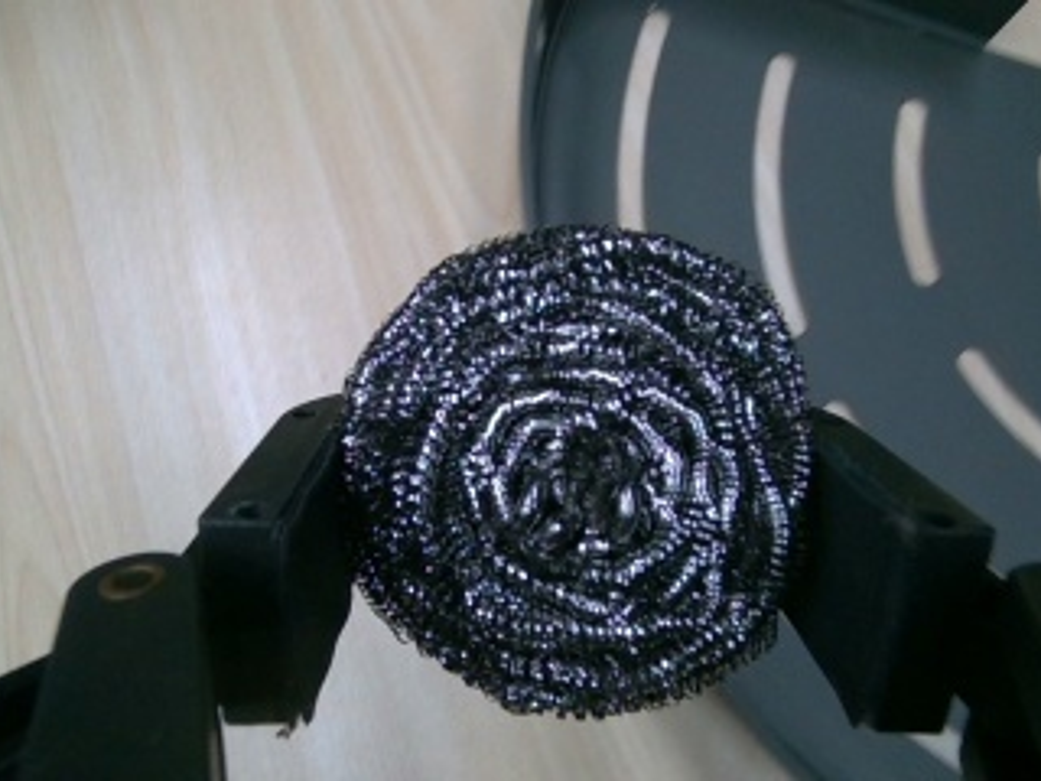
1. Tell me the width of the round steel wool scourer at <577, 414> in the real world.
4.7 centimeters
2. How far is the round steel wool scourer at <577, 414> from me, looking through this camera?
6.6 centimeters
